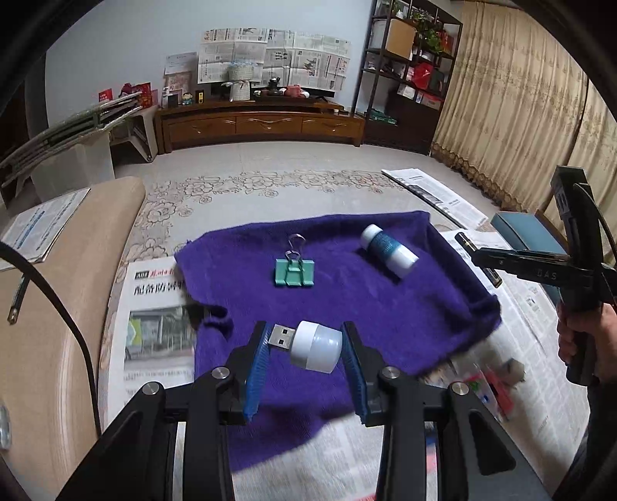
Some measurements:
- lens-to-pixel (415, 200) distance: 18 inches
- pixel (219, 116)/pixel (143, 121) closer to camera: pixel (143, 121)
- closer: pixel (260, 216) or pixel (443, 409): pixel (443, 409)
